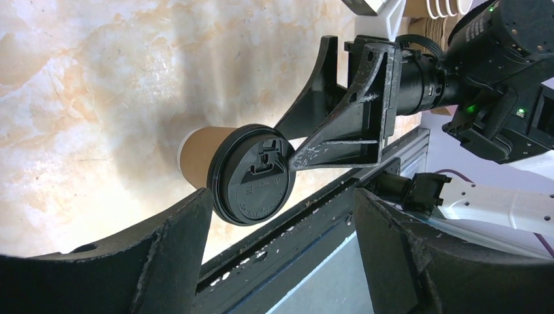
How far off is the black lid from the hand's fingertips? 8.2 cm.
